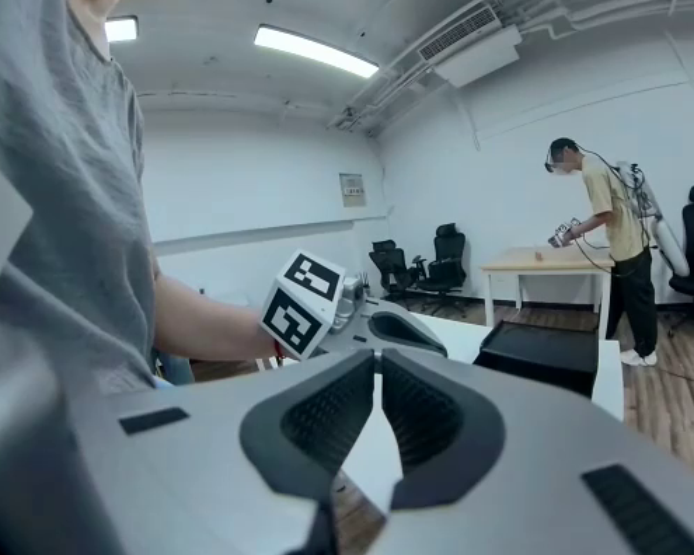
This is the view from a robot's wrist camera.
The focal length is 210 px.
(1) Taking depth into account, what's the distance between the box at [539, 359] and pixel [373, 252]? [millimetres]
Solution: Estimated: 2519 mm.
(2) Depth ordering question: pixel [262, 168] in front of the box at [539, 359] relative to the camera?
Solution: nope
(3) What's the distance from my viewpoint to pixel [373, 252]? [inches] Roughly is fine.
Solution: 109 in or so.
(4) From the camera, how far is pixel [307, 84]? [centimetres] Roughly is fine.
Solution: Estimated at 204 cm.
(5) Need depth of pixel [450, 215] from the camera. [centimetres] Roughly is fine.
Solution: Roughly 250 cm.
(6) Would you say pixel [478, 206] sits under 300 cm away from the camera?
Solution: yep
